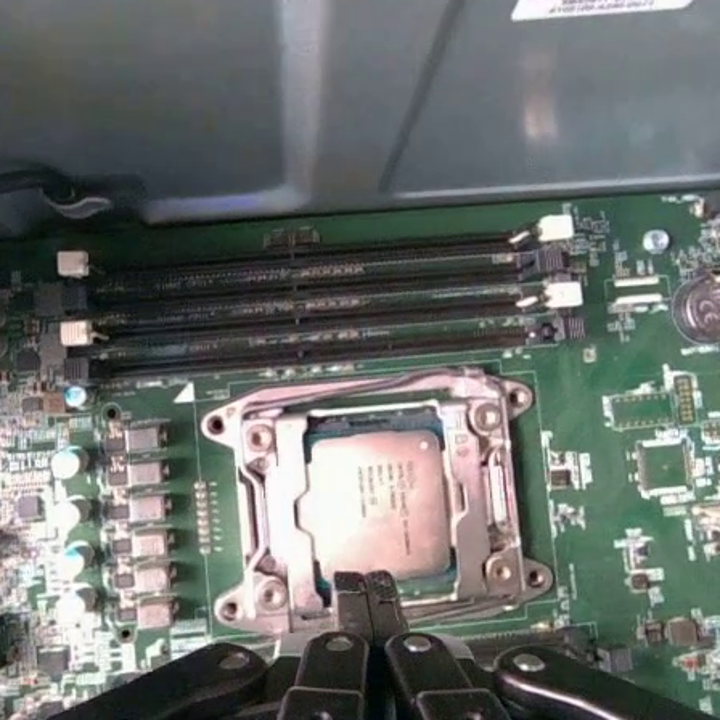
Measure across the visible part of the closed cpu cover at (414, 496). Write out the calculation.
Actual size ≈ 8.3 cm
Edge pixels: (239, 515), (513, 486)
Apparent size = √((513 − 239)² + (515 − 486)²) = 276 px
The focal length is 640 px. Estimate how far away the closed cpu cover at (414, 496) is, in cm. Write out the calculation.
Distance from the camera = focal length × actual size ÷ apparent size = 640 × 8.3 ÷ 276 = 19.2 cm
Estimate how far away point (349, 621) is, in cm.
12.6
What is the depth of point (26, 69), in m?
0.118
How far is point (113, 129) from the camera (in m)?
0.145
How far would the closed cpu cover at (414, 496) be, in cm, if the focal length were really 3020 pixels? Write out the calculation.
Distance from the camera = focal length × actual size ÷ apparent size = 3020 × 8.3 ÷ 276 = 90.8 cm
